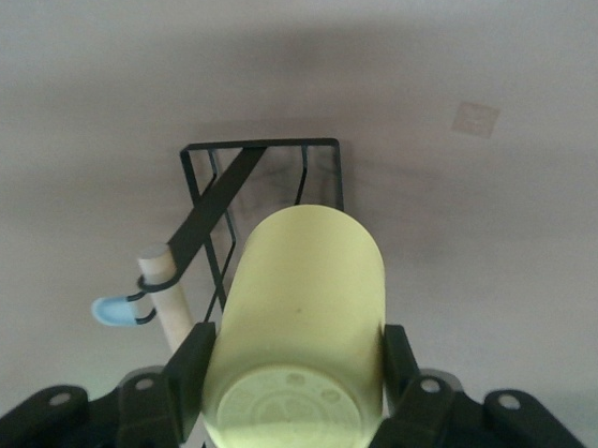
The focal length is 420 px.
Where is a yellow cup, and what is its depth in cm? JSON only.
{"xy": [295, 375], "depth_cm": 11.9}
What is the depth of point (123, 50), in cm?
31.3
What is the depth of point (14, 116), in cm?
35.0
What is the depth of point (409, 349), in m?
0.13
